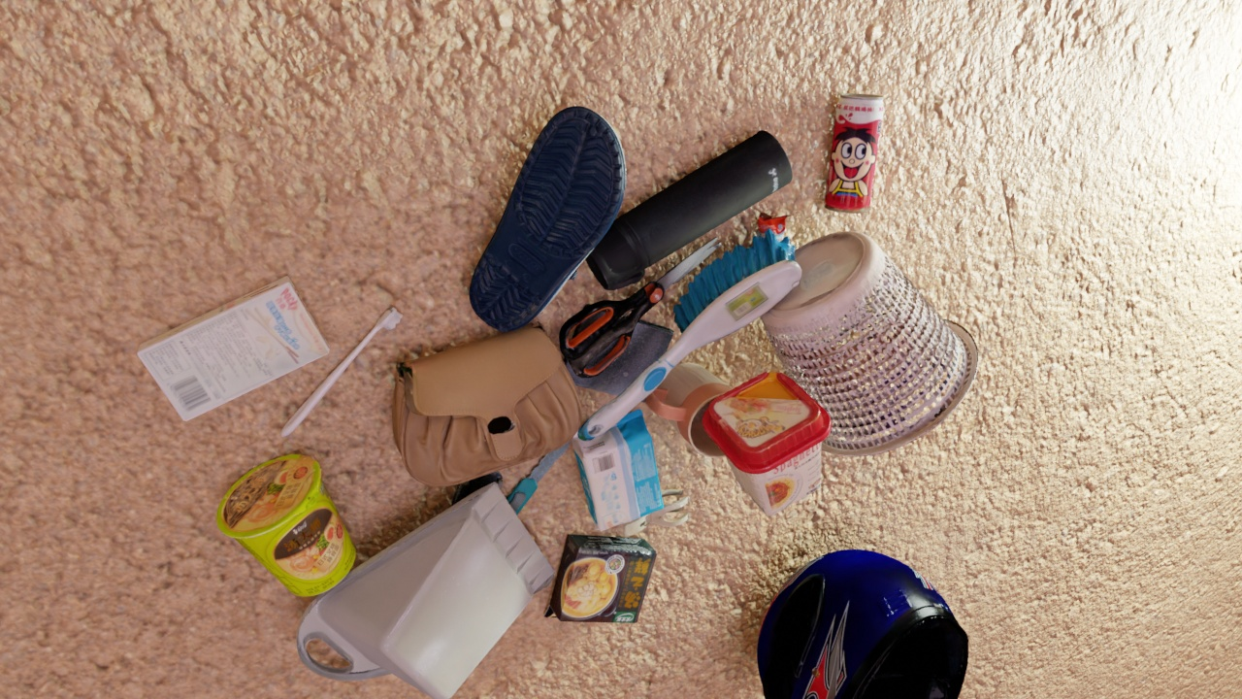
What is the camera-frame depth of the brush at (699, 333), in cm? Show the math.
Edges: (577, 435), (799, 266)
Actual size parallel to the image plane ≈ 31.6 cm
Apparent size = √((799 - 577)² + (435 - 266)²) = 279 px
Focal length ≈ 890 px
Depth = focal length · actual size / apparent size = 890 · 31.6 / 279 = 100.8 cm
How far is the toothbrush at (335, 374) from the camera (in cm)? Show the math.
Edges: (399, 311), (280, 433)
Actual size parallel to the image plane ≈ 17.9 cm
Apparent size = √((399 - 280)² + (433 - 311)²) = 170 px
Depth = focal length · actual size / apparent size = 890 · 17.9 / 170 = 93.7 cm
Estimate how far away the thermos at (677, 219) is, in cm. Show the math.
Edges: (592, 272), (782, 149)
Actual size parallel to the image plane ≈ 25.3 cm
Apparent size = √((782 - 592)² + (272 - 149)²) = 226 px
Depth = focal length · actual size / apparent size = 890 · 25.3 / 226 = 99.6 cm
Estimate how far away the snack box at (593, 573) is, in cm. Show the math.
Edges: (554, 578), (650, 578)
Actual size parallel to the image plane ≈ 12.3 cm
Apparent size = 650 - 554 = 96 px
Depth = focal length · actual size / apparent size = 890 · 12.3 / 96 = 114.0 cm
